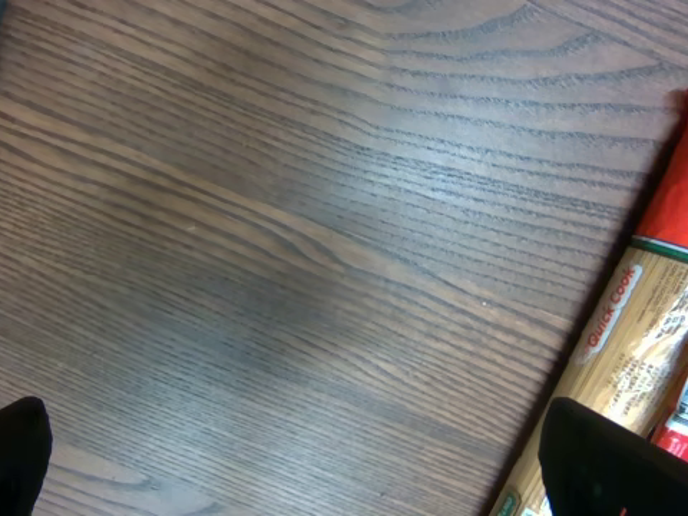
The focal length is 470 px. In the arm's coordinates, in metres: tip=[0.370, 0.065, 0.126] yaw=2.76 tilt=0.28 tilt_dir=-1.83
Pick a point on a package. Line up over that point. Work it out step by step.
Package: at (680, 265)
Spot straight below the gripper: (296, 281)
Offset right in the picture ≈ 0.164 m
Offset up in the picture ≈ 0.014 m
Picture right, in the arm's axes = (cos(yaw), sin(yaw)) = (cos(2.76), sin(2.76)) = (-0.928, 0.372)
Picture up, in the arm's axes = (-sin(yaw), cos(yaw)) = (-0.372, -0.928)
Move = offset right * picture right + offset up * picture up = 0.164 * (-0.928, 0.372) + 0.014 * (-0.372, -0.928) = (-0.157, 0.048) m
Target = tip + move = (0.370, 0.065) + (-0.157, 0.048) = (0.213, 0.113) m
Distance to move = sqrt((-0.157)^2 + 0.048^2) = 0.164 m
Lined up before moving (within 0.02 m)? 0.164 >= 0.02, so no
